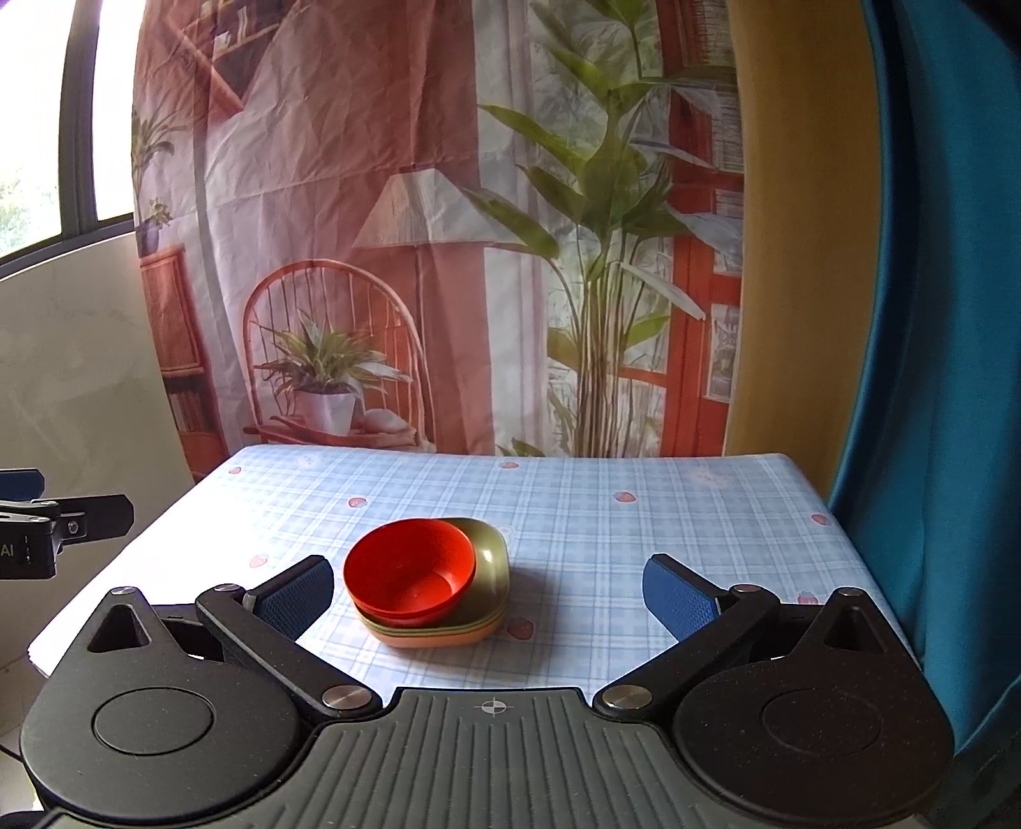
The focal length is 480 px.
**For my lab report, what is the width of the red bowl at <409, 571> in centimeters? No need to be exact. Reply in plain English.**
The true width of the red bowl at <409, 571> is 12 centimeters.

